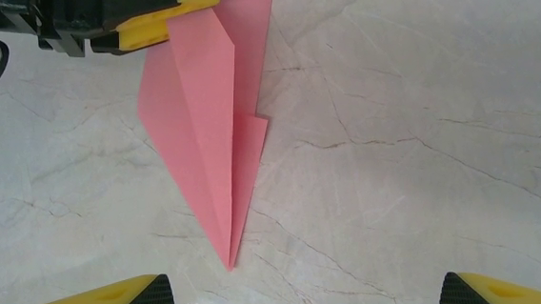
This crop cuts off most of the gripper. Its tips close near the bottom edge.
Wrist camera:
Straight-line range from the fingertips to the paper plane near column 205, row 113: 0.16m.
